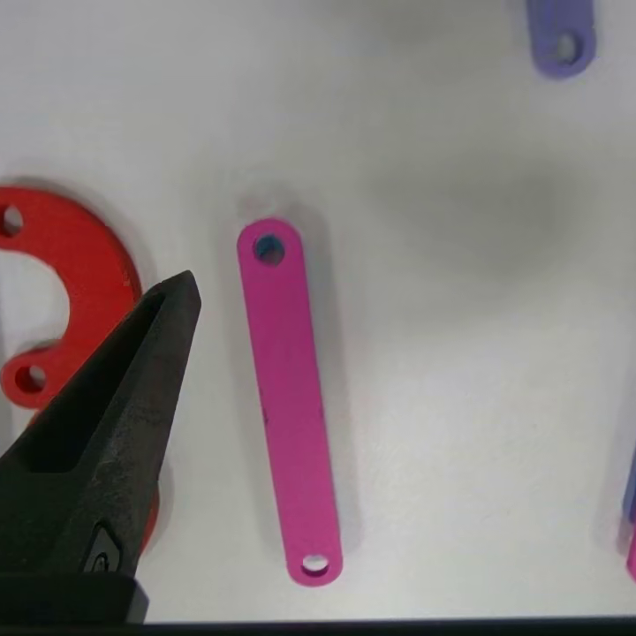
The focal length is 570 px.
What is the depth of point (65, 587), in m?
0.059
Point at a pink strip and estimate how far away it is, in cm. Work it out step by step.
Position in the image: (271, 259)
Edges: (261, 406), (321, 398)
Apparent span = √((321 − 261)² + (406 − 398)²) = 61 px
Real span ≈ 2.0 cm
Distance from the camera = focal length × real span ÷ apparent span = 570 × 2.0 ÷ 61 = 18.7 cm
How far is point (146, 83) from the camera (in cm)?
17.1
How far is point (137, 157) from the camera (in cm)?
17.5
